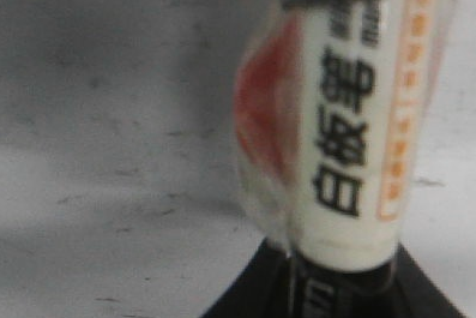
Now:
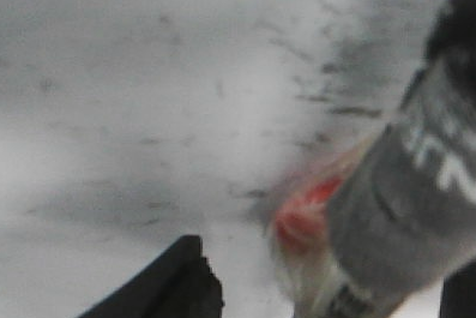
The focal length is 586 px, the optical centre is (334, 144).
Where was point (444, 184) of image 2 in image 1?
moved
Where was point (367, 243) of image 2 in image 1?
moved
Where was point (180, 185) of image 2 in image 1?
[203, 175]
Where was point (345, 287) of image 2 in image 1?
moved
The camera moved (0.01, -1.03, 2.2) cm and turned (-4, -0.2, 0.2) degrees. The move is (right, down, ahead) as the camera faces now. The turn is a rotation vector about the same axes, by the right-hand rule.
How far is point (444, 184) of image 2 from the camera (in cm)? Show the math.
Match in image 1: it moved, so can't triangulate
Depth ~ 7.7 cm
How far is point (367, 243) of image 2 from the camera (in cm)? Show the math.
Match in image 1: it moved, so can't triangulate
Depth ~ 8.6 cm
